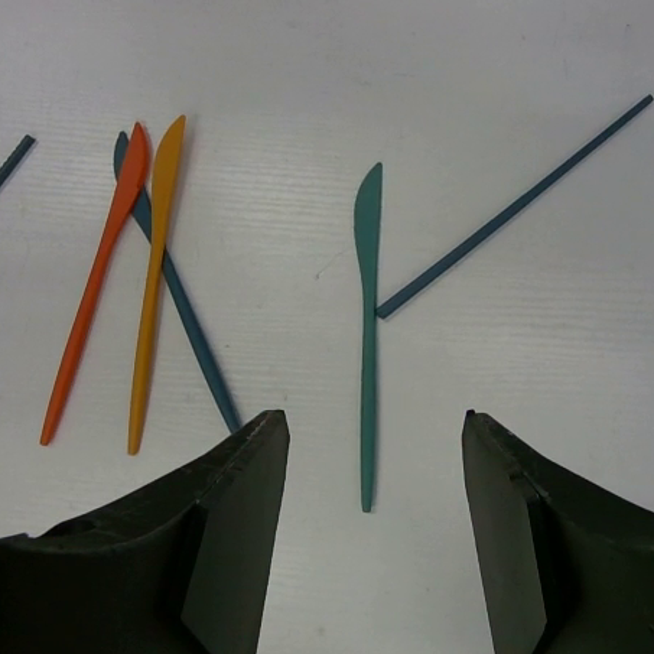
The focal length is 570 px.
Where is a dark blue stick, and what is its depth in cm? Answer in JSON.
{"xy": [517, 205], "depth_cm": 30.4}
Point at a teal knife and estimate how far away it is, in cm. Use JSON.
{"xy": [368, 260], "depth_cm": 31.0}
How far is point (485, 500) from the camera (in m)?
0.117
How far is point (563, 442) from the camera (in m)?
0.304
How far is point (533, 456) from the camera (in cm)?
10.7
